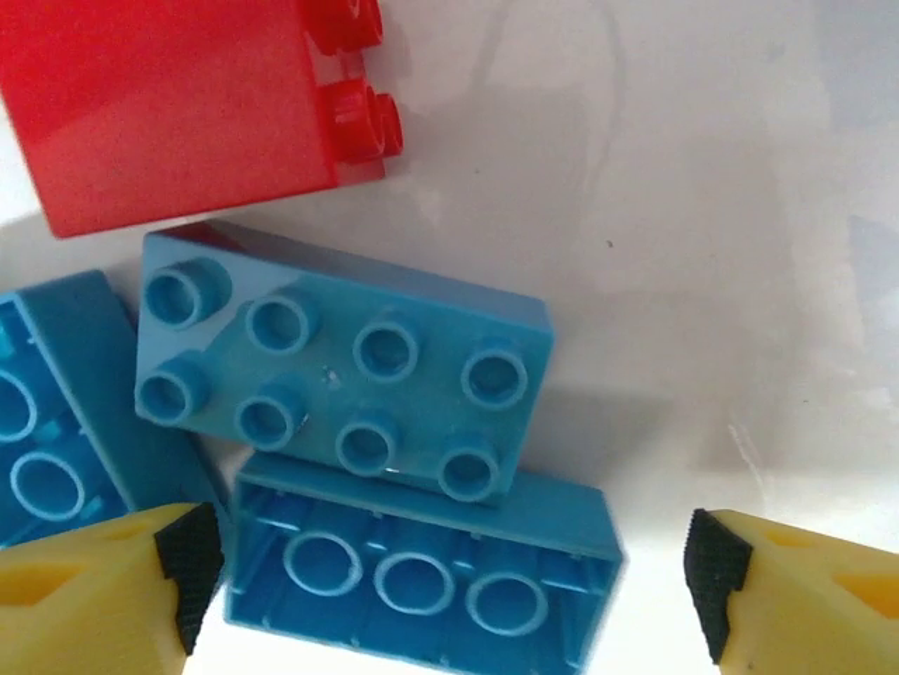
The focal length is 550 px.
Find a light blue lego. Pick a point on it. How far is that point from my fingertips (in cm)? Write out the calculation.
Where the fingertips would meet: pixel (454, 535), depth ≈ 9.4 cm
Light blue lego: pixel (367, 366), depth ≈ 8.3 cm
Ahead = object depth - fingertip depth = 8.3 - 9.4 = -1.1 cm
Right of the fingertips ≈ -1.3 cm
Down from the fingertips ≈ -2.9 cm
Total distance = √(ahead² + right² + down²) = √((-1.1)² + (-1.3)² + (-2.9)²) = 3.4 cm
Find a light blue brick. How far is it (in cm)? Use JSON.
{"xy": [82, 463], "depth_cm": 9.2}
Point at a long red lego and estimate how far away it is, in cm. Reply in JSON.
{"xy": [158, 108], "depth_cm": 6.5}
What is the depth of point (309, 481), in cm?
9.2
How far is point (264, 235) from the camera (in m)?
0.097
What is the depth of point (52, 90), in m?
0.065
